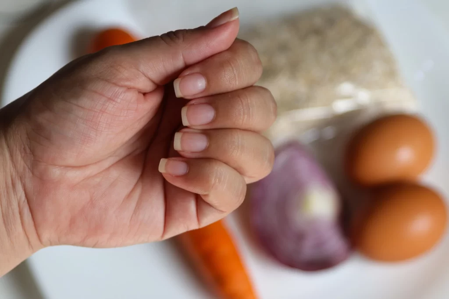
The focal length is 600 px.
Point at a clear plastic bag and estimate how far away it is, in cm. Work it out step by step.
Pixel: (326, 73)
Endpoints: (240, 36), (415, 107)
Apparent size = √((415 − 240)² + (107 − 36)²) = 189 px
Actual size ≈ 11.9 cm
Depth = focal length × actual size / apparent size = 600 × 11.9 / 189 = 37.8 cm
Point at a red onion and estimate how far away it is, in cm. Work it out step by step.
Pixel: (299, 212)
Endpoints: (279, 149), (318, 269)
Apparent size = √((318 − 279)² + (269 − 149)²) = 126 px
Actual size ≈ 7.7 cm
Depth = focal length × actual size / apparent size = 600 × 7.7 / 126 = 36.7 cm
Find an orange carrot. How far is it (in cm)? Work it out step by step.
Pixel: (110, 39)
Endpoints: (90, 44), (130, 34)
Apparent size = √((130 − 90)² + (44 − 34)²) = 41 px
Actual size ≈ 2.6 cm
Depth = focal length × actual size / apparent size = 600 × 2.6 / 41 = 38.0 cm
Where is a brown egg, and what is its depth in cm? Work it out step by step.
Pixel: (390, 150)
Endpoints: (347, 167), (432, 135)
Apparent size = √((432 − 347)² + (167 − 135)²) = 91 px
Actual size ≈ 5.4 cm
Depth = focal length × actual size / apparent size = 600 × 5.4 / 91 = 35.6 cm
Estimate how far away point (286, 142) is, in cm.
38.2
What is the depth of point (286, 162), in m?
0.37
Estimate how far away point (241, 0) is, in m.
0.40
